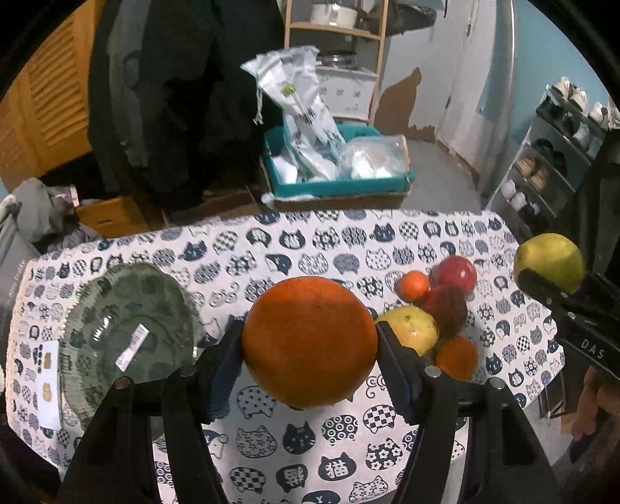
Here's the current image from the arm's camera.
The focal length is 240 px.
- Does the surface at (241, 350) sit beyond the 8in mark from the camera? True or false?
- false
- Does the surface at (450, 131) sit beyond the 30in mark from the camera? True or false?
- true
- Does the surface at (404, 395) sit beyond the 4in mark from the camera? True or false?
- false
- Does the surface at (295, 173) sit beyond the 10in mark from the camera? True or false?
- true
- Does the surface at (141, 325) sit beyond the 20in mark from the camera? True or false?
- false
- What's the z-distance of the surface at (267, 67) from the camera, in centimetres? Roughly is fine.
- The depth is 35cm.
